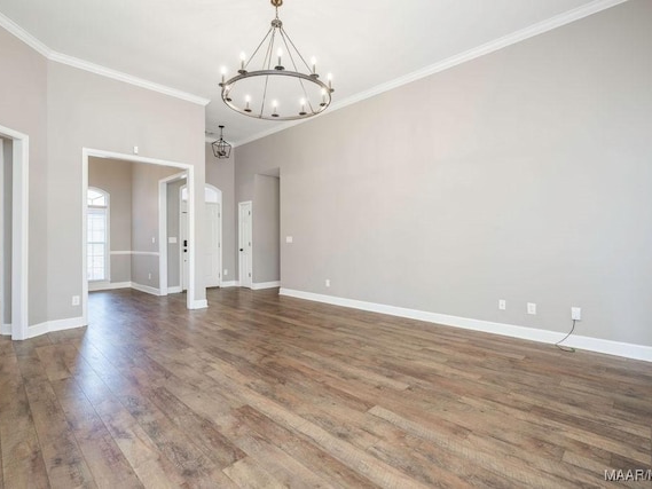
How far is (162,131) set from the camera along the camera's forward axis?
520 centimetres

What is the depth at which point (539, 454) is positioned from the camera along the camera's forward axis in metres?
1.90

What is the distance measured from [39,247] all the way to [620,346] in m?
6.58

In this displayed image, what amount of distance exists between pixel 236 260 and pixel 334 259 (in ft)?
10.7

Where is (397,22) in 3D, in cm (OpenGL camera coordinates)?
(77, 245, -373)

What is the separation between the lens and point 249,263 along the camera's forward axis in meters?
8.09

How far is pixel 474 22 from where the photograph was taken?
3.77m

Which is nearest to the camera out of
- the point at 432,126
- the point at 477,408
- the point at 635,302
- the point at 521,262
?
the point at 477,408

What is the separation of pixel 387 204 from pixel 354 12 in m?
2.63

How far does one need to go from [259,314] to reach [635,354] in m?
4.46

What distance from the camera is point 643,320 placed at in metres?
3.35

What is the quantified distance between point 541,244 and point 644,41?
211 cm

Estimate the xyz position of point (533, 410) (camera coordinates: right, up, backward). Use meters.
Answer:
(1.43, -1.15, -2.38)

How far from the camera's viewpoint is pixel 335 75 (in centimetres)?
491

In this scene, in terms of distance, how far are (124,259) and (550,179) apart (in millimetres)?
8703

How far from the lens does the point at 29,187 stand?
3885 mm

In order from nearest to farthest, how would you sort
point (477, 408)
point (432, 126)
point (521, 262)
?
point (477, 408)
point (521, 262)
point (432, 126)

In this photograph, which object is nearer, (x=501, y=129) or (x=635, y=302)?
(x=635, y=302)

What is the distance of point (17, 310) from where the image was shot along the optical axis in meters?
3.82

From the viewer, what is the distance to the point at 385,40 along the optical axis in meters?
4.07

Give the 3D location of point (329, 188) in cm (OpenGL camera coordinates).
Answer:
(5, 103, -618)

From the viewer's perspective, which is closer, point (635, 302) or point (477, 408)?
point (477, 408)

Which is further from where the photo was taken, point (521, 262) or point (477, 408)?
point (521, 262)
